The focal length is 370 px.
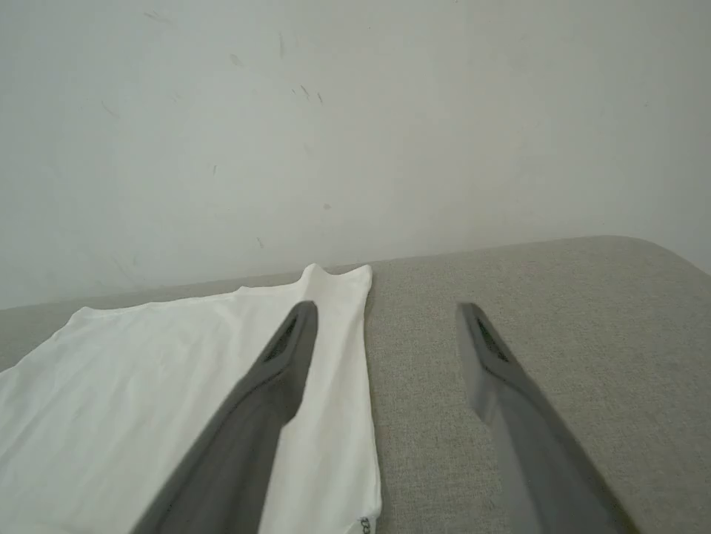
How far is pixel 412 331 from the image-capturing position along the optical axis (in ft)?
1.05

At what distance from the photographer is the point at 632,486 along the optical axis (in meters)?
0.18

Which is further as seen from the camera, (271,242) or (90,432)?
(271,242)

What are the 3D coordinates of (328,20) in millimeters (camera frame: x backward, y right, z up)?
(-444, -34, 303)

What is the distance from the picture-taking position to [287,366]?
85 mm

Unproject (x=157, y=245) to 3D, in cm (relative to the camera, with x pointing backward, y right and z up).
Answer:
(-63.8, -33.2, 3.7)

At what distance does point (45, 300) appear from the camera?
0.72 meters

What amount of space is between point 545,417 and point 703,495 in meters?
0.21

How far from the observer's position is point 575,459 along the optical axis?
58 mm

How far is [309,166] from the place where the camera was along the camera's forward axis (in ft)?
1.78

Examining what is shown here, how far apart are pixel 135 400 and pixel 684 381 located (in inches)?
16.32

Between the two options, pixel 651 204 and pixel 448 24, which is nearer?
pixel 448 24

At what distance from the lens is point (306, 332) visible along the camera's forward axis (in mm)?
98

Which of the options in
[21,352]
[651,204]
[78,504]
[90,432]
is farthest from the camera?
[651,204]

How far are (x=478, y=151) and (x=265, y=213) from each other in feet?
1.11

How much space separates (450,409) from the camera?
0.799 feet

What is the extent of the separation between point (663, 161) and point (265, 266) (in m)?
0.64

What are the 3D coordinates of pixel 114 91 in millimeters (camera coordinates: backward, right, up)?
(-512, -328, 239)

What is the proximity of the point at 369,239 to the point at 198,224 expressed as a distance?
277mm

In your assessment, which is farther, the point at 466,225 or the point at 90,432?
the point at 466,225

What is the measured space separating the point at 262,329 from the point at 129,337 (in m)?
0.14

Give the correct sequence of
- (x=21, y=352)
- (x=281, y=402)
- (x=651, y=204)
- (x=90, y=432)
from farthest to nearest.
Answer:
(x=651, y=204), (x=21, y=352), (x=90, y=432), (x=281, y=402)

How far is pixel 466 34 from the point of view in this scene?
43.6 centimetres
